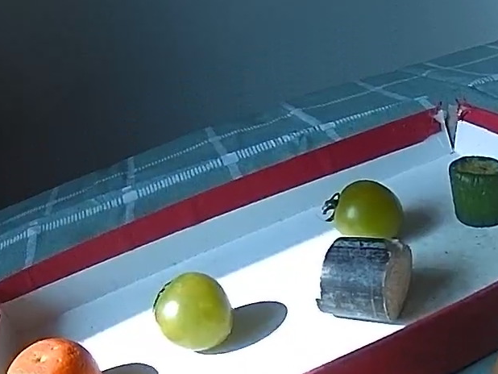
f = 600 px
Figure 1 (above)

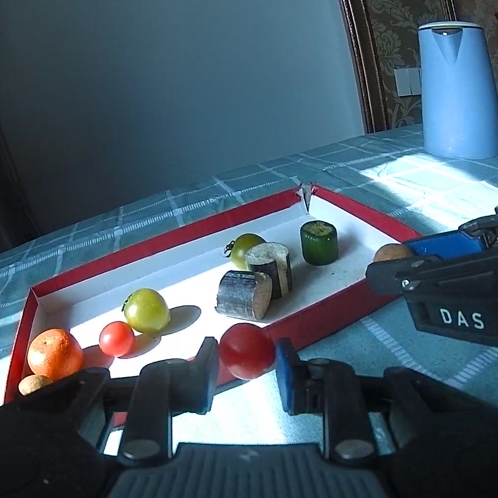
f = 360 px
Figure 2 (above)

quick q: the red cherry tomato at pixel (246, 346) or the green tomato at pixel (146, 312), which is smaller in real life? red cherry tomato
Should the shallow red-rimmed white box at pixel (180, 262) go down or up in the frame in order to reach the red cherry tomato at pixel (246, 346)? down
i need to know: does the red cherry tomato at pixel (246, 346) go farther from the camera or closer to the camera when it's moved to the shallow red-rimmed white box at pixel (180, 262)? farther
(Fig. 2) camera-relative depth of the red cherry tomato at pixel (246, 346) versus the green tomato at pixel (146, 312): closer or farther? closer
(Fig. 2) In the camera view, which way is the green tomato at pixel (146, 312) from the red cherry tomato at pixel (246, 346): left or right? left
